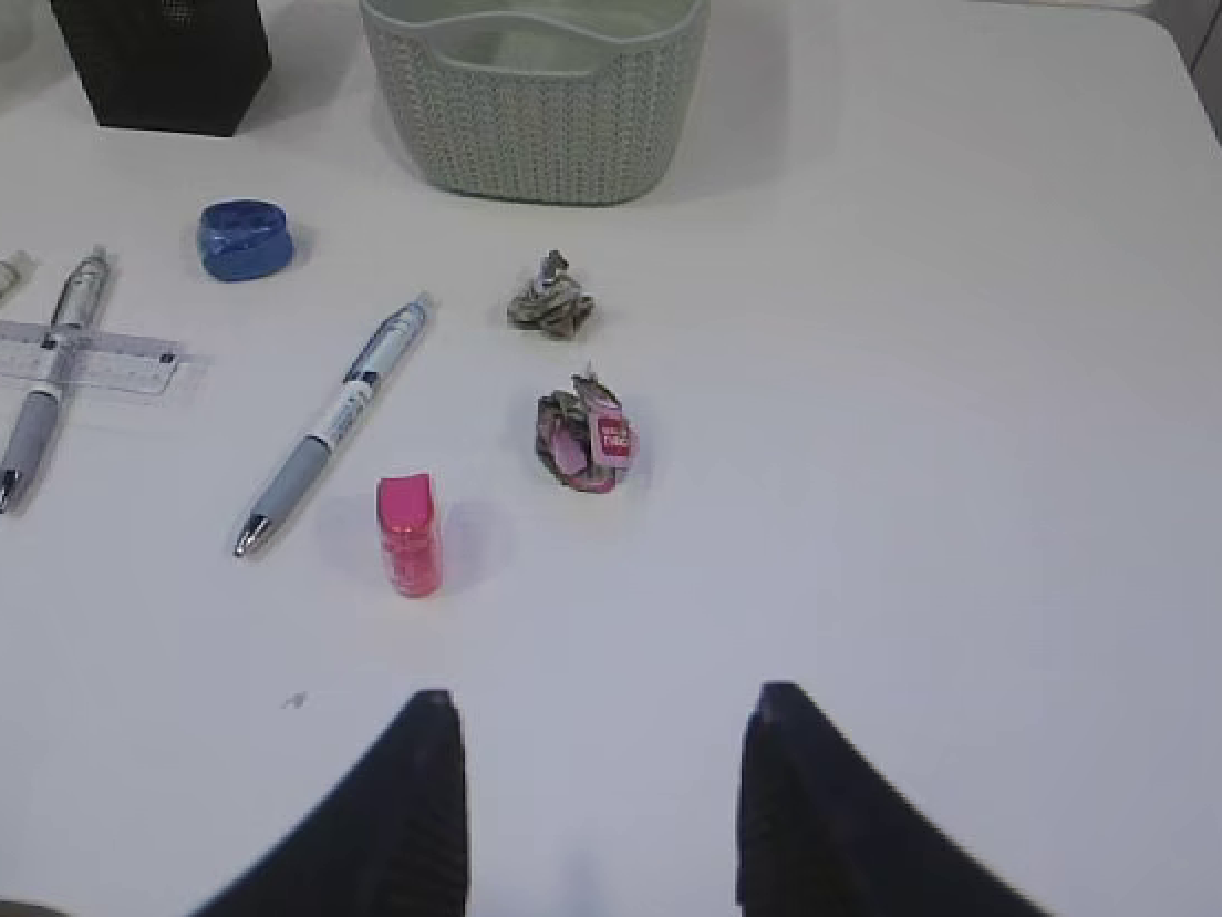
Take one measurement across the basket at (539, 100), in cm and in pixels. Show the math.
Actual size: about 13.7 cm
Opposite edges: (388, 102), (687, 102)
Size in the image = 687 - 388 = 299 px
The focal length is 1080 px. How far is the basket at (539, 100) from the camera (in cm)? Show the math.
Depth = focal length * actual size / size in the image = 1080 * 13.7 / 299 = 49.5 cm
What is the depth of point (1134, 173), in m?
0.55
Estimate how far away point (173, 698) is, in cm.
36.4
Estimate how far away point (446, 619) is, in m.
0.38
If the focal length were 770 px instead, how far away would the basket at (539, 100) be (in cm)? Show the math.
Depth = focal length * actual size / size in the image = 770 * 13.7 / 299 = 35.3 cm
